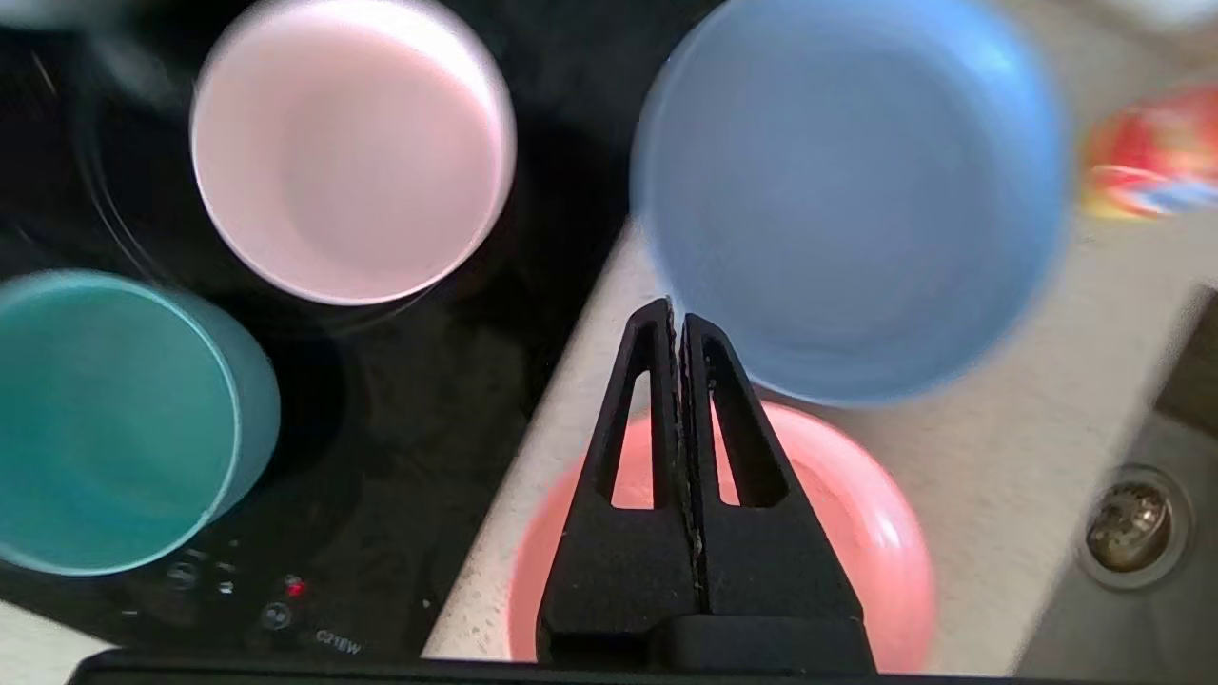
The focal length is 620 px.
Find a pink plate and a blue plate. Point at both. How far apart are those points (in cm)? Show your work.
Pink plate: at (876, 553), depth ≈ 31.5 cm
Blue plate: at (846, 189), depth ≈ 31.3 cm
Difference in the image plane ≈ 18.6 cm
Depth difference = 31.5 - 31.3 = 0.2 cm
Total distance = sqrt(difference in the image plane^2 + depth difference^2) = sqrt(18.6^2 + 0.2^2) = 18.6 cm
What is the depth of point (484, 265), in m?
0.295
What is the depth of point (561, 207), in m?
0.298
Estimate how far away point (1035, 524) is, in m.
0.327
